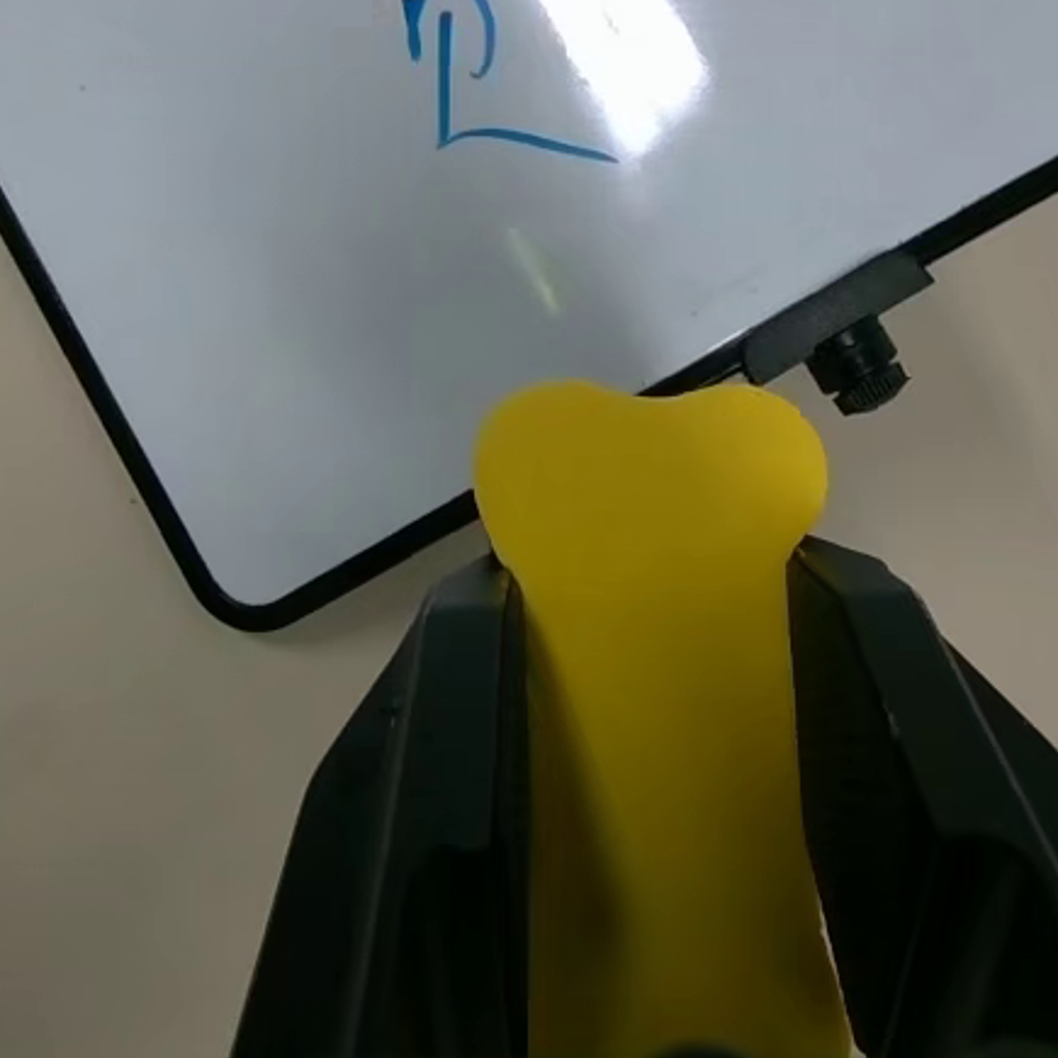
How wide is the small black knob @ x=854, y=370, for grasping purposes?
1.3 cm

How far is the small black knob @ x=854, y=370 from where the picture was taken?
15.9 cm

